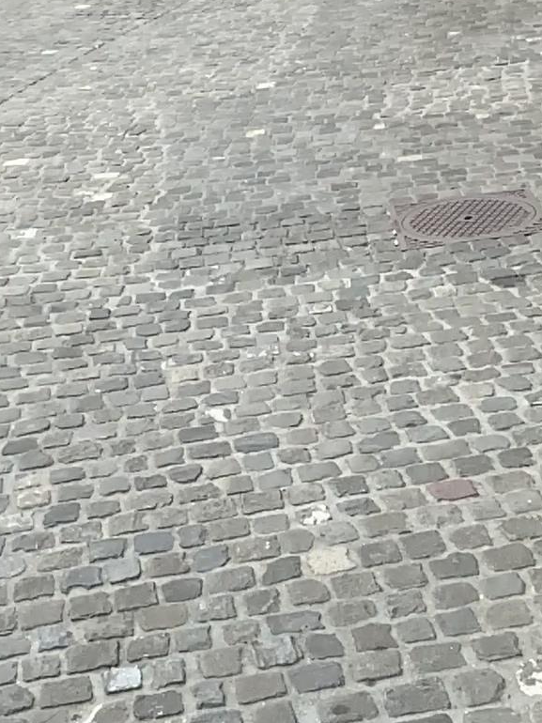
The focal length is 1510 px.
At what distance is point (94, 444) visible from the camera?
3829mm

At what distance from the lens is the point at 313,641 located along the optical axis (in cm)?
285

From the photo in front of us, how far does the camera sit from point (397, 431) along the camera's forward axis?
3680 mm

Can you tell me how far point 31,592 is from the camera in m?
3.15

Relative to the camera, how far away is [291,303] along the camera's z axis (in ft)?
15.1

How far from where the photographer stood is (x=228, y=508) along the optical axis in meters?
3.42
